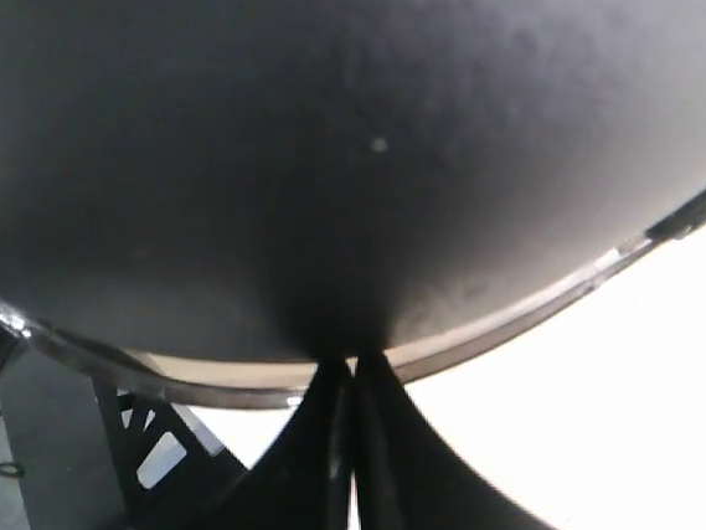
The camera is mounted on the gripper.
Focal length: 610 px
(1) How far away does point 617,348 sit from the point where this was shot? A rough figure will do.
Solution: It's roughly 34 cm from the lens.
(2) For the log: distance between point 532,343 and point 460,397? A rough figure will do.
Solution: Just about 5 cm.
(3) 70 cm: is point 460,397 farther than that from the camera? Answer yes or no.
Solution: No.
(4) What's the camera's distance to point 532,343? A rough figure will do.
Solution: About 36 cm from the camera.
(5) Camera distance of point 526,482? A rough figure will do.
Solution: 35 cm or so.
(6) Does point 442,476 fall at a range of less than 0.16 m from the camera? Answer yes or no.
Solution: Yes.
